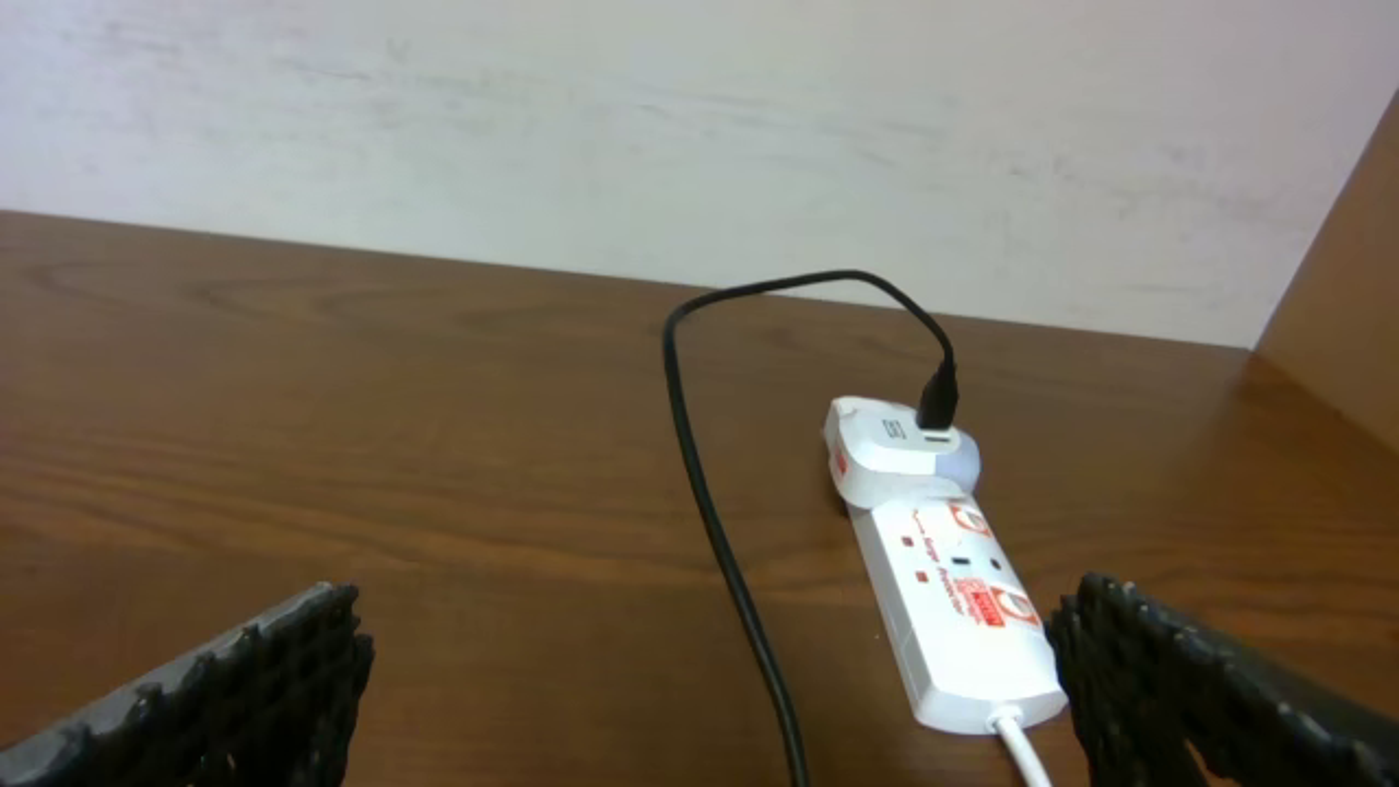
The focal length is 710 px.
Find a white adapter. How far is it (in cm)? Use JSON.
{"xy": [973, 654], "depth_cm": 28.4}
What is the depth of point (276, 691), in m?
0.075
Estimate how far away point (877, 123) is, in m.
0.550
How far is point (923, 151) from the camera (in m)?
0.562
